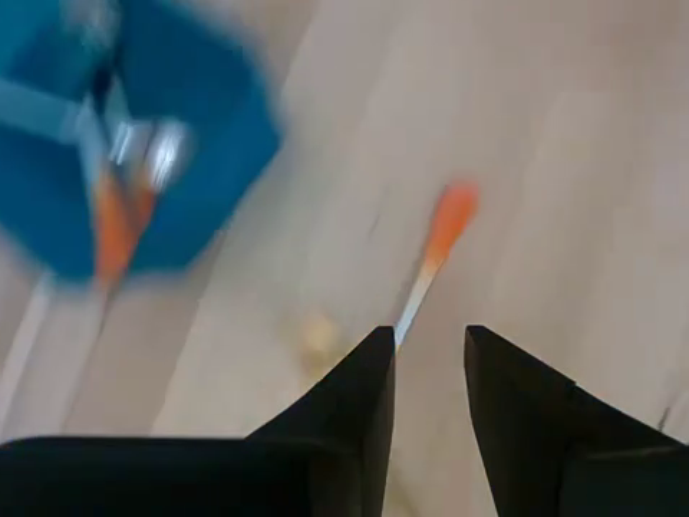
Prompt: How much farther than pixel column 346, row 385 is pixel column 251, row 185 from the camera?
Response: 7.2 inches.

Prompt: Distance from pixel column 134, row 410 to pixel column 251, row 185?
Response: 5.3 inches.

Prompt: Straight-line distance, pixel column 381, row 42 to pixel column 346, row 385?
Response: 9.0 inches.

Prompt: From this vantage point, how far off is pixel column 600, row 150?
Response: 9.0 inches.

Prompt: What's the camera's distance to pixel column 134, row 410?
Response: 10.0 inches.

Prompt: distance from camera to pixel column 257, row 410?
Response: 9.5 inches.

